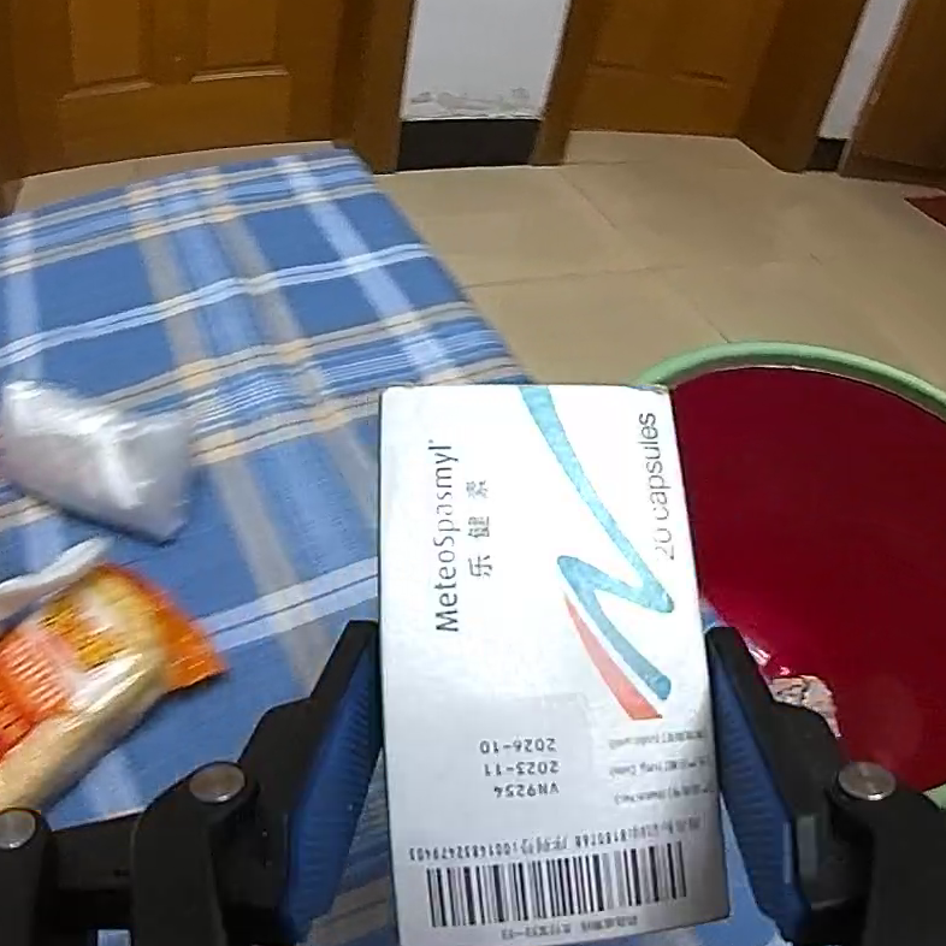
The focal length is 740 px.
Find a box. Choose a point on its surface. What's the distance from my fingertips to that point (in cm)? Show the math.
Where the fingertips would meet: pixel (551, 644), depth ≈ 13.1 cm
Box: pixel (544, 667), depth ≈ 10.3 cm
Ahead = object depth - fingertip depth = 10.3 - 13.1 = -2.8 cm
Right of the fingertips ≈ -0.1 cm
Down from the fingertips ≈ -0.4 cm
Straight-line distance = √(ahead² + right² + down²) = √((-2.8)² + (-0.1)² + (-0.4)²) = 2.8 cm
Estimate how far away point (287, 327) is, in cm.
27.5
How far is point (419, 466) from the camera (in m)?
0.112
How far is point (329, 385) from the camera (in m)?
0.258
